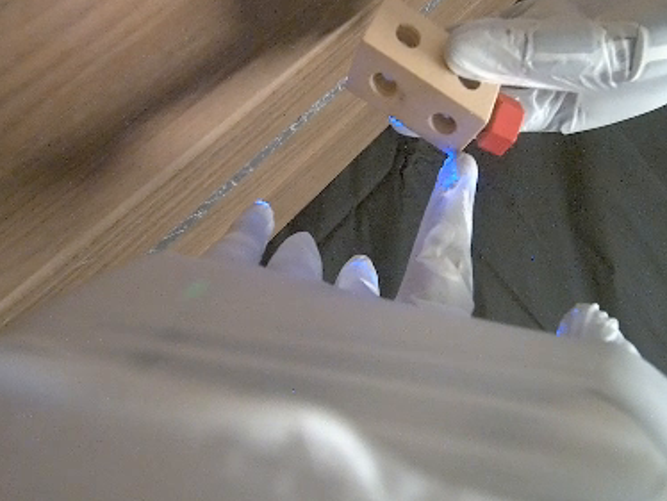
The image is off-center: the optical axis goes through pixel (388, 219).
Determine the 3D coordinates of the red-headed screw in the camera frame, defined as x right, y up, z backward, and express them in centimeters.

[4.7, 3.5, -16.8]

